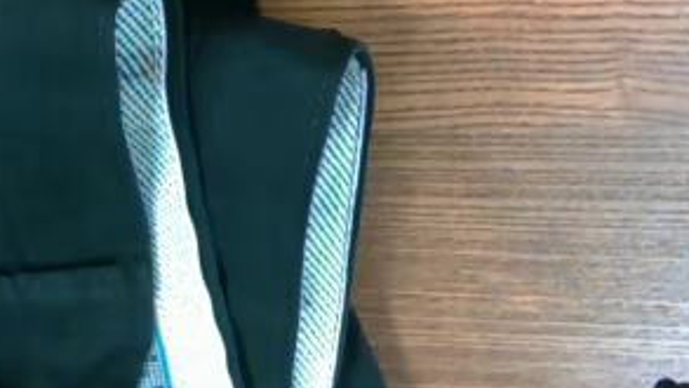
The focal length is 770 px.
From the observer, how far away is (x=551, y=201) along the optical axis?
233mm

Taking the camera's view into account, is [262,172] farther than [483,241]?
No

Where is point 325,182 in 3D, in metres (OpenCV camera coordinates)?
(-0.005, -0.003, 0.185)

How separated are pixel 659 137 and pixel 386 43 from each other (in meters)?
0.085

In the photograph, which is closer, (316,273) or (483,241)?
(316,273)

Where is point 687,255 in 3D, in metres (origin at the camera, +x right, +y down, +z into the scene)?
(0.104, 0.018, 0.240)

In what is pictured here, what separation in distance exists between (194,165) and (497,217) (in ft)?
0.310

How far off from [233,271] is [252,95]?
0.049 metres

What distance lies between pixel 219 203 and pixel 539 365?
0.120m

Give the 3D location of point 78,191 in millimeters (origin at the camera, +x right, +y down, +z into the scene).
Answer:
(-78, -1, 221)

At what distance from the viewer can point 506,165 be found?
228 millimetres

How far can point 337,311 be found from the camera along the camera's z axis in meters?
0.202

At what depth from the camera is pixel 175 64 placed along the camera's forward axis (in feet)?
0.598

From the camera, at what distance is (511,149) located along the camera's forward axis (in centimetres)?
22.7

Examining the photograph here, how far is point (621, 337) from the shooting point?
0.818 ft

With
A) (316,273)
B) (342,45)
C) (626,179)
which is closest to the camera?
(342,45)

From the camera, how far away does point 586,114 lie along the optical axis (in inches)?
8.82

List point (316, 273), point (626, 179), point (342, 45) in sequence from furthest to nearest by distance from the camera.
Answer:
point (626, 179), point (316, 273), point (342, 45)

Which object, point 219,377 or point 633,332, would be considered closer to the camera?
point 219,377

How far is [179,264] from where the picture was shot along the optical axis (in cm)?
20.0

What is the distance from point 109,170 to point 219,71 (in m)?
0.054

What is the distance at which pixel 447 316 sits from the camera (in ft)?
0.802

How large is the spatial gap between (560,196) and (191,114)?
11.3 cm
